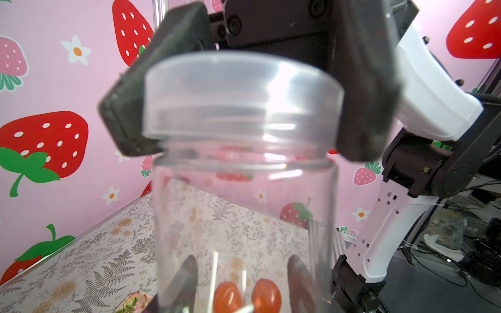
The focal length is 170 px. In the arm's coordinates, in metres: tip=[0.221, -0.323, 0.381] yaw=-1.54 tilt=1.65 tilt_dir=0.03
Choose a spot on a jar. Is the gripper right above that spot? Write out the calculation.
Jar: at (227, 261)
Spot straight below the gripper: (244, 261)
Error right in the image ≈ -0.009 m
Error up in the image ≈ -0.016 m
Image right, in the arm's axes = (cos(yaw), sin(yaw)) = (cos(-1.54), sin(-1.54)) = (0.031, -1.000)
Image up, in the arm's axes = (-sin(yaw), cos(yaw)) = (1.000, 0.031)
Move = error right × image right + error up × image up = -0.009 × (0.031, -1.000) + (-0.016) × (1.000, 0.031) = (-0.016, 0.009) m
Goal = tip + move = (0.221, -0.323) + (-0.016, 0.009) = (0.205, -0.314) m
Length of the move = √((-0.016)² + 0.009²) = 0.018 m
Lined up (within 0.02 m)? 0.018 < 0.02, so yes
